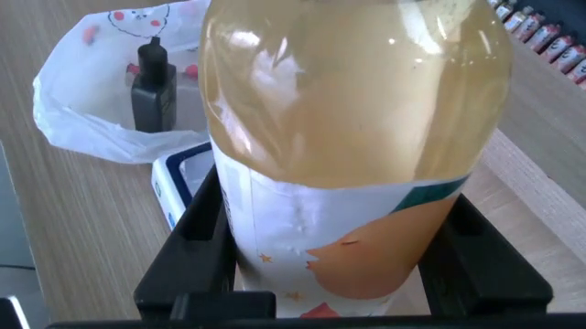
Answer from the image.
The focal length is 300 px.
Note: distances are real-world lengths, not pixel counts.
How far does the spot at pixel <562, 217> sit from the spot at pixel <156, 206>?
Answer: 38.3 centimeters.
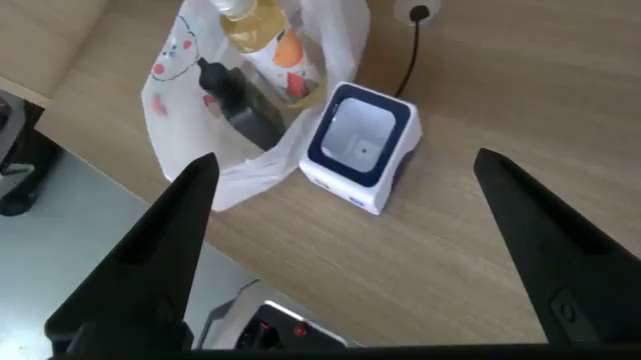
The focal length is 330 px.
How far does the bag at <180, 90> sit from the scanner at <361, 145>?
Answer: 24.2 centimeters.
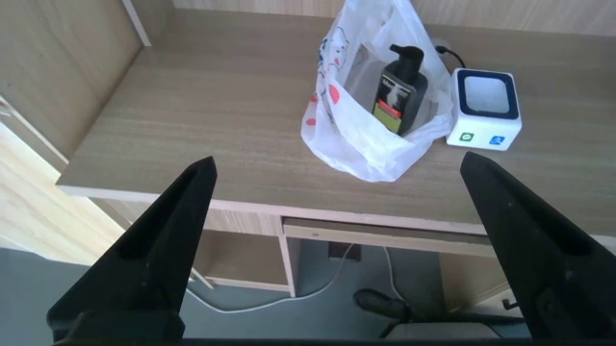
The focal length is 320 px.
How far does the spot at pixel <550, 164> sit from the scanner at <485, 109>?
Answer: 13.3 centimeters.
